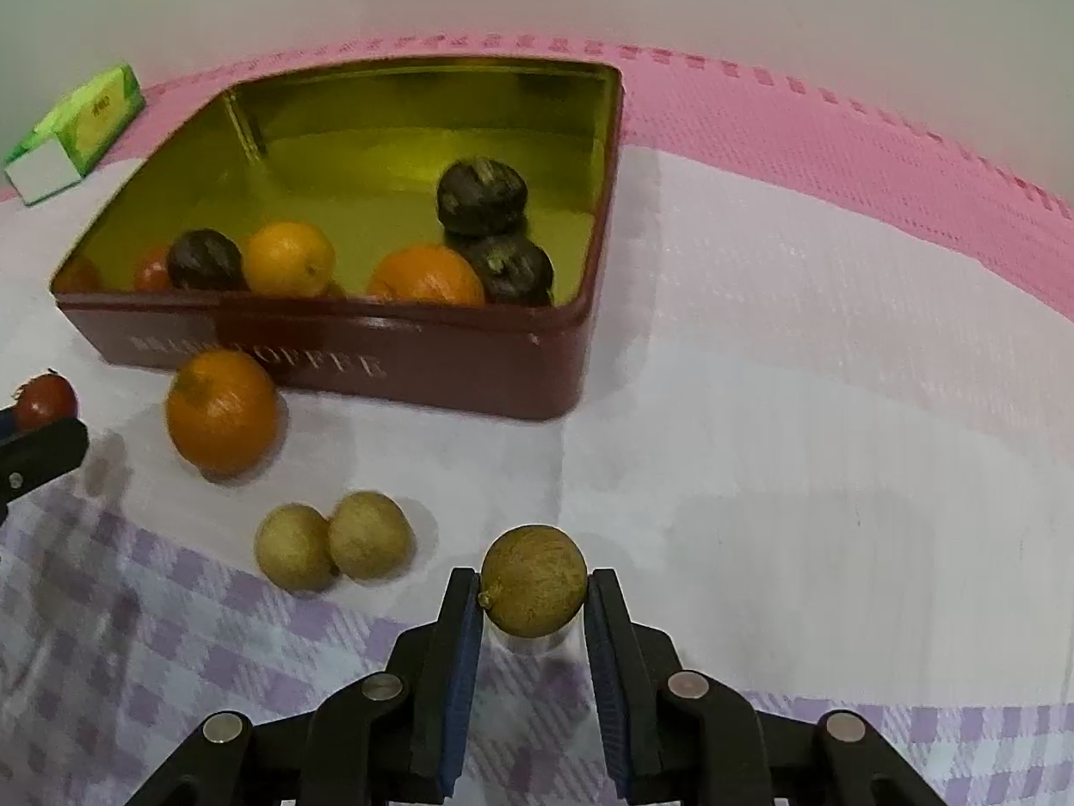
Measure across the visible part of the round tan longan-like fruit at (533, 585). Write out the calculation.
True size ~ 2.6 cm
Edges: (530, 639), (537, 524)
Apparent size = sqrt((537 - 530)**2 + (639 - 524)**2) = 115 px
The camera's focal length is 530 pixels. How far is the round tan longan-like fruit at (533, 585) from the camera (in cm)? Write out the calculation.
Distance = focal length * true size / apparent size = 530 * 2.6 / 115 = 12.0 cm
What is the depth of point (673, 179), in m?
0.23
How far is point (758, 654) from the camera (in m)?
0.14
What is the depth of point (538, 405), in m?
0.17
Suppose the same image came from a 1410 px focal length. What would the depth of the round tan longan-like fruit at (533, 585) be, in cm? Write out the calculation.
Distance = focal length * true size / apparent size = 1410 * 2.6 / 115 = 31.9 cm
